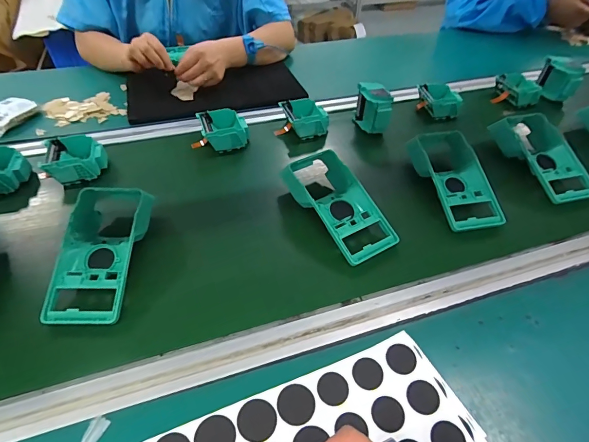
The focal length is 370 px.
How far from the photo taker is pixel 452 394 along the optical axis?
1.147ft

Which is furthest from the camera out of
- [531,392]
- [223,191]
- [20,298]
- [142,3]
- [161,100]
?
[142,3]

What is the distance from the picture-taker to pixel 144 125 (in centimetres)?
65.1

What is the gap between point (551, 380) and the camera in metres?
0.37

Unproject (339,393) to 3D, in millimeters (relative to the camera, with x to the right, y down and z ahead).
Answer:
(42, 161, 341)

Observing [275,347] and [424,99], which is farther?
[424,99]

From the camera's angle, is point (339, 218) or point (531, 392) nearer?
point (531, 392)

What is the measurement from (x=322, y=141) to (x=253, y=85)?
218mm

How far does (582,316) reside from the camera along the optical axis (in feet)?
1.39

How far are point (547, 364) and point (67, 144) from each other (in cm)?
70.3

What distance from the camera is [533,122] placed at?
25.49 inches

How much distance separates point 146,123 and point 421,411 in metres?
0.61

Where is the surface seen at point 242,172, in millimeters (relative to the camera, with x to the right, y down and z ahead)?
(-85, -80, 598)

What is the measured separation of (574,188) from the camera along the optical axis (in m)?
0.58

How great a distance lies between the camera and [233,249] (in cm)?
48.0

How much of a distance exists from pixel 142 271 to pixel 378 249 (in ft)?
0.97

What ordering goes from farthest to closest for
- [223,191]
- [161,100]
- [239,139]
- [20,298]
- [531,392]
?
[161,100] → [239,139] → [223,191] → [20,298] → [531,392]

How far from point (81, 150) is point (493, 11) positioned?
1.08 meters

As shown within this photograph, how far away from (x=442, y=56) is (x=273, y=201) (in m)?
0.96

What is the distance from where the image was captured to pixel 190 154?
0.61 m

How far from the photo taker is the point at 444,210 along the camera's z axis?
0.52 m

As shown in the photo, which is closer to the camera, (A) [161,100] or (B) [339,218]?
(B) [339,218]

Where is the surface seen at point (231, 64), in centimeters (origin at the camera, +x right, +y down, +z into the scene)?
(-13.1, -32.6, 75.9)
